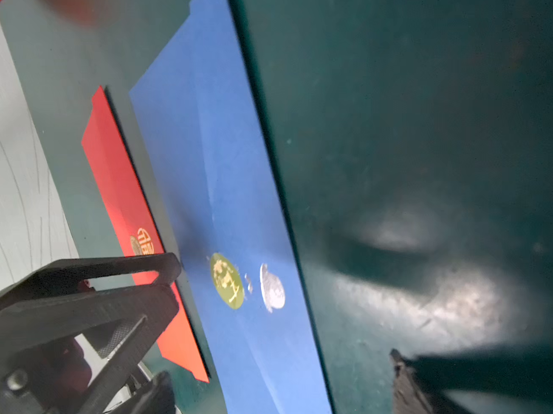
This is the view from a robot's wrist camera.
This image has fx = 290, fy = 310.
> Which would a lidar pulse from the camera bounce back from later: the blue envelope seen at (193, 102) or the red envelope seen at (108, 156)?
The red envelope.
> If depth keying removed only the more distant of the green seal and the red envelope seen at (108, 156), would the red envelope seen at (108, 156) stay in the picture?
No.
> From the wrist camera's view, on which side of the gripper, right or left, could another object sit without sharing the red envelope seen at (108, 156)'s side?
Right.
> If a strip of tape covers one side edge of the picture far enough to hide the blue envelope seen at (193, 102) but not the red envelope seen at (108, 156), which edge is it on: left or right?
Right.
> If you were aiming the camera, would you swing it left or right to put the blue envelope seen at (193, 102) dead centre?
Left.
